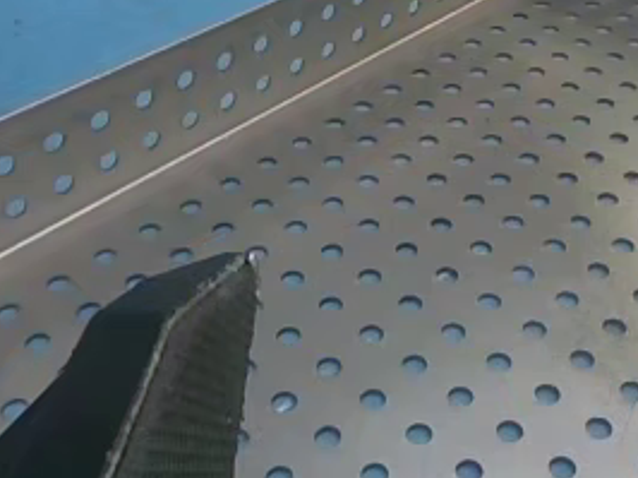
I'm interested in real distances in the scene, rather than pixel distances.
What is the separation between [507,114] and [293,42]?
0.076m

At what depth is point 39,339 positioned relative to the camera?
0.254 meters

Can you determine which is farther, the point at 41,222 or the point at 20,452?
the point at 41,222

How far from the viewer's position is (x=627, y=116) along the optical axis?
1.030ft

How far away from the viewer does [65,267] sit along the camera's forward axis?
0.891ft

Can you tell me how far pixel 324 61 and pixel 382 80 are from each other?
2.2cm

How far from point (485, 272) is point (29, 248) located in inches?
5.06

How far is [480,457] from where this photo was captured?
0.216 m

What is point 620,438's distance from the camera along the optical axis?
21.7cm

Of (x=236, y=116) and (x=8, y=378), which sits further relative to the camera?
(x=236, y=116)

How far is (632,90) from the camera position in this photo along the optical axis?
0.327 metres

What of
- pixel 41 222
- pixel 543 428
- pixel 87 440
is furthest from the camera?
pixel 41 222

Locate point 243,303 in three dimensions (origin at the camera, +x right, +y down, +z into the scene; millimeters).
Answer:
(-8, 7, 100)

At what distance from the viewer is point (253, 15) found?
0.996ft

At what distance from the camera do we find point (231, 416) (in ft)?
0.312

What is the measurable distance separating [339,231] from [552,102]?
0.098 metres

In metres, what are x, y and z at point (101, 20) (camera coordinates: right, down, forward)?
(-0.083, -0.085, 0.376)

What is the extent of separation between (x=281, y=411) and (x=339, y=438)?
1.6 cm

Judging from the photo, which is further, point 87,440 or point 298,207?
point 298,207

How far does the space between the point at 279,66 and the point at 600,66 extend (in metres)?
0.118

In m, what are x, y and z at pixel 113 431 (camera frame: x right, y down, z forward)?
(-0.014, 0.014, 0.070)

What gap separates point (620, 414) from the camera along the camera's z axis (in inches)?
8.74

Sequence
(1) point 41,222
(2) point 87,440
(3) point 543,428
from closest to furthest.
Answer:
1. (2) point 87,440
2. (3) point 543,428
3. (1) point 41,222
